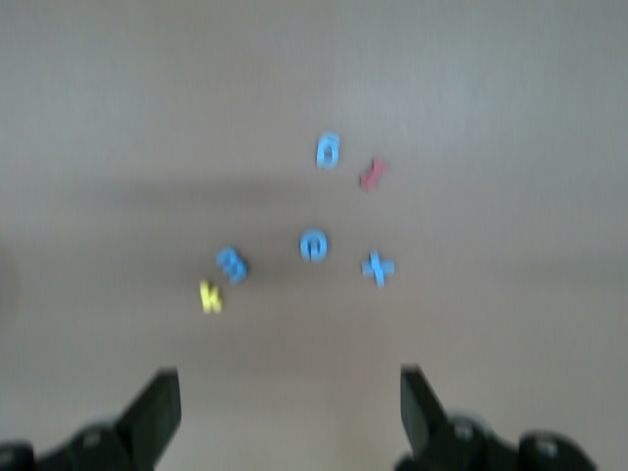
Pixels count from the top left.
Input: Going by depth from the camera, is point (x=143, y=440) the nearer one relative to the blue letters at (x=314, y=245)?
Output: Yes
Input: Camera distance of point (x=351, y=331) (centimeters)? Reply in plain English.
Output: Looks like 51.2cm.
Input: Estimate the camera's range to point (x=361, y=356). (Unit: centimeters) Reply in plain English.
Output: I'd say 52.1cm.
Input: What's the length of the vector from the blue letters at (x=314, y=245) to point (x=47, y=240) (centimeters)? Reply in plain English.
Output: About 35.3cm, straight-line.
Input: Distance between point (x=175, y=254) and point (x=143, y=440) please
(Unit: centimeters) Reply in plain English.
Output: That's roughly 39.9cm.
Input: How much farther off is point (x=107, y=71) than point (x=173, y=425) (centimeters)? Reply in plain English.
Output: Point (x=107, y=71) is 29.7cm farther back.
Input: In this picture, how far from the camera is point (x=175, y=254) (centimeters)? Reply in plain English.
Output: Looks like 49.6cm.
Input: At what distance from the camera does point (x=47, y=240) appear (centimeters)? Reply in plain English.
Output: 49.7cm.
